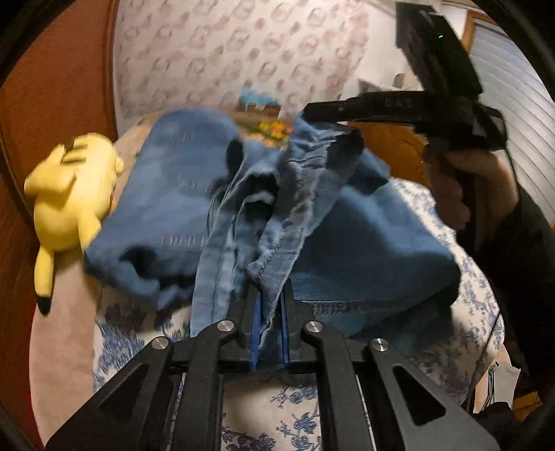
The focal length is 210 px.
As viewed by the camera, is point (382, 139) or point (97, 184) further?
point (382, 139)

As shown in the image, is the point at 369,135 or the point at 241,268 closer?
the point at 241,268

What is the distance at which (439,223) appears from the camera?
36.9 centimetres

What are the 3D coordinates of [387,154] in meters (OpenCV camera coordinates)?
(0.968, -0.652, 1.541)

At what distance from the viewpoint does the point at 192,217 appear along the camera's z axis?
176 mm

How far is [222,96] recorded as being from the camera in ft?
5.144

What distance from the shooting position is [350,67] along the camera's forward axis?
4.921 ft

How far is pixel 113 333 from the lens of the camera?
130mm

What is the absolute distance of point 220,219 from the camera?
0.132 meters

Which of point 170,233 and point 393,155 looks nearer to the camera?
point 170,233

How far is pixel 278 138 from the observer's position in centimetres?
103.5

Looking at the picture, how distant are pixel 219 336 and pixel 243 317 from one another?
15 mm

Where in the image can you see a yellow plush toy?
(73, 194)

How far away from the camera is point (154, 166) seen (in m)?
0.220

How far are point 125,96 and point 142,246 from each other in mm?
2138

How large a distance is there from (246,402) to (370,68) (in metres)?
2.479

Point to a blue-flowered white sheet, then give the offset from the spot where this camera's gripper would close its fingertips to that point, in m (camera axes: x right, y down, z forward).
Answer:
[277, 409], offset (0.004, 0.099, -0.011)

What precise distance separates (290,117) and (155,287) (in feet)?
6.794

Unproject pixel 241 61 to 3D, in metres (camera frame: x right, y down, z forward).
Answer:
(-0.262, -1.438, 1.364)
